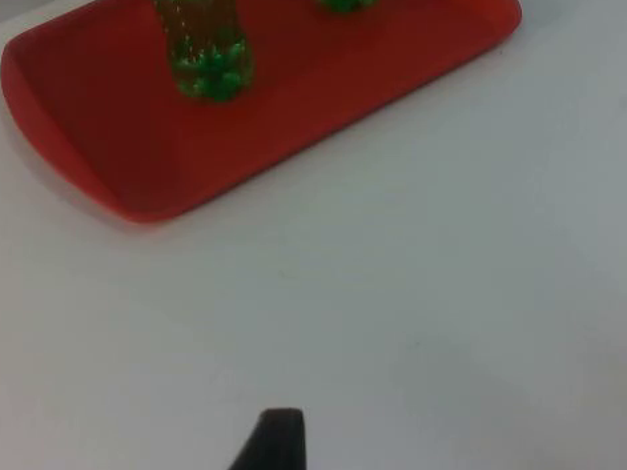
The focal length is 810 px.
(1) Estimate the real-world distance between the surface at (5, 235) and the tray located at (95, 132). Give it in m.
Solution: 0.10 m
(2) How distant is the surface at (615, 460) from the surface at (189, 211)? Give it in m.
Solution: 0.30 m
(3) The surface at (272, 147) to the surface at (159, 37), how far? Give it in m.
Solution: 0.17 m
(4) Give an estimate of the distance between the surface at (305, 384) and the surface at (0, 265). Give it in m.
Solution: 0.22 m
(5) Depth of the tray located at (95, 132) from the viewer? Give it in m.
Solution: 0.60 m
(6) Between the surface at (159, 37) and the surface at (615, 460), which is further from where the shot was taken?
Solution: The surface at (159, 37)
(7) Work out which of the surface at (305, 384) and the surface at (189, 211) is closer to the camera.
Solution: The surface at (305, 384)
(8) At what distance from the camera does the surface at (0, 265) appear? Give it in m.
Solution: 0.54 m
